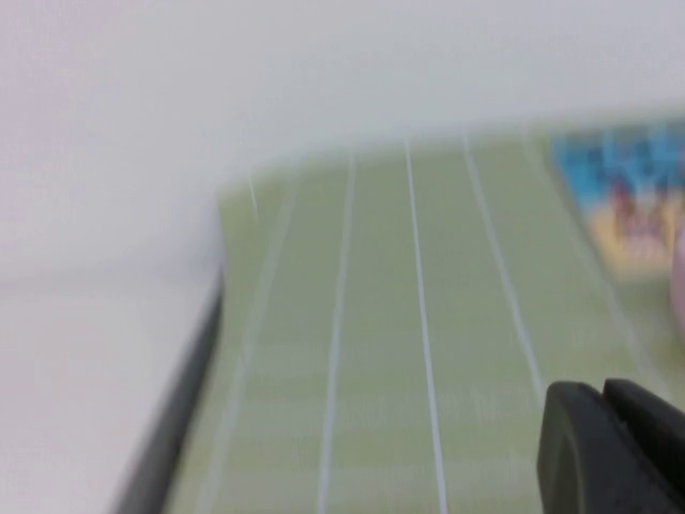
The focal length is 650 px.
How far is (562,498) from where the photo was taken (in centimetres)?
10.1

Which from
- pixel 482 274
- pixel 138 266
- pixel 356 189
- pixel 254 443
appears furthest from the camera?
pixel 138 266

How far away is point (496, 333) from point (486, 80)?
0.316 m

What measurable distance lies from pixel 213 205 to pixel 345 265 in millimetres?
273

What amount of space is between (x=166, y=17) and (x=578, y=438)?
0.564 metres

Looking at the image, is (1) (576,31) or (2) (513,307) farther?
(1) (576,31)

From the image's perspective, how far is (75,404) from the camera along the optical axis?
49.4cm

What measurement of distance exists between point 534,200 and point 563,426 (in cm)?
37.2

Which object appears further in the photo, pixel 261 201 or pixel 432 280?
pixel 261 201

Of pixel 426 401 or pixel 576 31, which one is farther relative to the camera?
pixel 576 31

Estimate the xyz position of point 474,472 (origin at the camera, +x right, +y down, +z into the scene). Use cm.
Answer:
(5.1, 8.4, 26.1)

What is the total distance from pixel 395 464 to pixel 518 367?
3.13 inches

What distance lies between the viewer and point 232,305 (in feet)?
1.304

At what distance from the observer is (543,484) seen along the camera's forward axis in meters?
0.115

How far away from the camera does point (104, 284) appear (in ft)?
2.147

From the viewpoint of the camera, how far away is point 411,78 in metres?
0.579

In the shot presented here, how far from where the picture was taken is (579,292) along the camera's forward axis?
35.2 cm

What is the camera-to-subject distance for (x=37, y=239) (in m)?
0.682

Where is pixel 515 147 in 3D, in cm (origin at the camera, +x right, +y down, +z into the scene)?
(14.1, -9.6, 54.2)

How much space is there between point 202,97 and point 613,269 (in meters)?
0.397

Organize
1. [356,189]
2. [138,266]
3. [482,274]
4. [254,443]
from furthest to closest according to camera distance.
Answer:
[138,266]
[356,189]
[482,274]
[254,443]

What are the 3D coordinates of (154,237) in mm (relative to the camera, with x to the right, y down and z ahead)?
(-196, -27, 671)

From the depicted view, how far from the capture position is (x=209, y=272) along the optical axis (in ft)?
2.120
